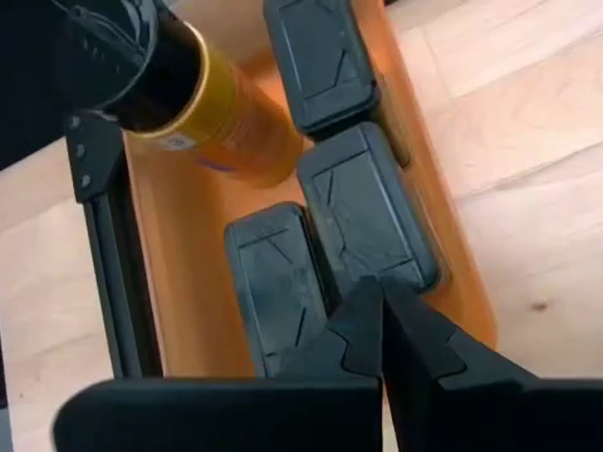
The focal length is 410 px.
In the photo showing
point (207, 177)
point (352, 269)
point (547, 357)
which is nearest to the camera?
point (352, 269)

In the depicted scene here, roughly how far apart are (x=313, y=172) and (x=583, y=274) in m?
0.129

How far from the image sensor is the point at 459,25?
0.199 metres

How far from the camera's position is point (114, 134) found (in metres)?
0.248

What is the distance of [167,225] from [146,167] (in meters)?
0.028

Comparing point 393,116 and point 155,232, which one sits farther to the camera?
point 155,232

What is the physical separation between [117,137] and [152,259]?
106 millimetres

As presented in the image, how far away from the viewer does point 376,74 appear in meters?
0.130

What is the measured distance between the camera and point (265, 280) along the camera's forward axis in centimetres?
13.1

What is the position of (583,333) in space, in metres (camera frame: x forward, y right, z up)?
(0.162, 0.120, -0.046)

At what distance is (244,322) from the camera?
0.132 metres

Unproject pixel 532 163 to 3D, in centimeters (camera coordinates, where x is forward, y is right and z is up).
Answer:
(17.8, 10.6, 2.9)

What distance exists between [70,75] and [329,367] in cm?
13.1

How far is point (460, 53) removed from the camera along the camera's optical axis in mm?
197

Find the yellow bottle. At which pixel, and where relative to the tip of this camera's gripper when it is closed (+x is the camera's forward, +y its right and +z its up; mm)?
[204, 107], offset (41, -54, 62)

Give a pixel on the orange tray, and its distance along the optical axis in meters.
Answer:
(171, 239), 0.191 meters

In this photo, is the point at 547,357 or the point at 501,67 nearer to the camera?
the point at 547,357

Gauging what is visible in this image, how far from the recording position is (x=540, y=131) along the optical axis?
17.8cm

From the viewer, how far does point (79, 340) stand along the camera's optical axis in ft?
0.882
